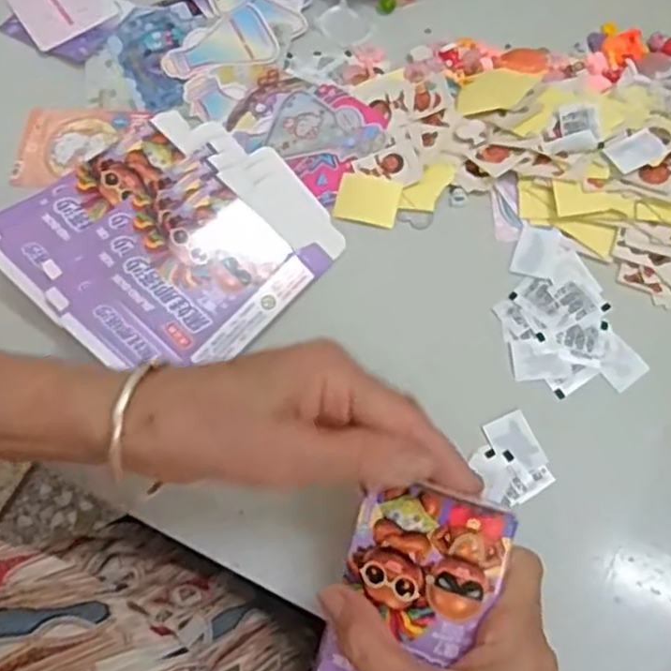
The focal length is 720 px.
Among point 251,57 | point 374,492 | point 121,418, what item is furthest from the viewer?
point 251,57

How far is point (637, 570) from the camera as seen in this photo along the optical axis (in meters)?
0.352

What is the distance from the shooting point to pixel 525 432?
15.04 inches

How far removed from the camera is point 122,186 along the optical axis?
0.430 m

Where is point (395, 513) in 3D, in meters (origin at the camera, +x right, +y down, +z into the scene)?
(0.026, 0.075, 0.306)

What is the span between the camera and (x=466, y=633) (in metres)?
0.295

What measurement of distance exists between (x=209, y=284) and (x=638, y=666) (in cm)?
29.5

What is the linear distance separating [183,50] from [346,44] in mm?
117

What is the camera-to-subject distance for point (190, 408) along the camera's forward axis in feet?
0.878

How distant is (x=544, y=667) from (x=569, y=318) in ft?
0.640

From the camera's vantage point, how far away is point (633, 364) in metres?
0.391

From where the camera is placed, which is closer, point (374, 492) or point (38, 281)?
point (374, 492)

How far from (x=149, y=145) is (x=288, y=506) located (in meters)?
0.227

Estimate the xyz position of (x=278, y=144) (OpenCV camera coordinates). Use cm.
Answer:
(-3.7, -12.6, 47.4)

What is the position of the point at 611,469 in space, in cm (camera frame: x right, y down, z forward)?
(14.6, 7.1, 37.2)

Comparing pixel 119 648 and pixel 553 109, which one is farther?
pixel 553 109

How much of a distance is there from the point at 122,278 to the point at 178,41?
21.3 cm

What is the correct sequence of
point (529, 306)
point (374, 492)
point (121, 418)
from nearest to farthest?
point (121, 418) < point (374, 492) < point (529, 306)

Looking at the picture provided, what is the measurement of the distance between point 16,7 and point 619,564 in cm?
57.2

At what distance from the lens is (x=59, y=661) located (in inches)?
10.09

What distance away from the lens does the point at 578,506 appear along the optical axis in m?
0.367

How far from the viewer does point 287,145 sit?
1.549 ft

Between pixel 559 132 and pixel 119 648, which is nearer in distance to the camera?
pixel 119 648
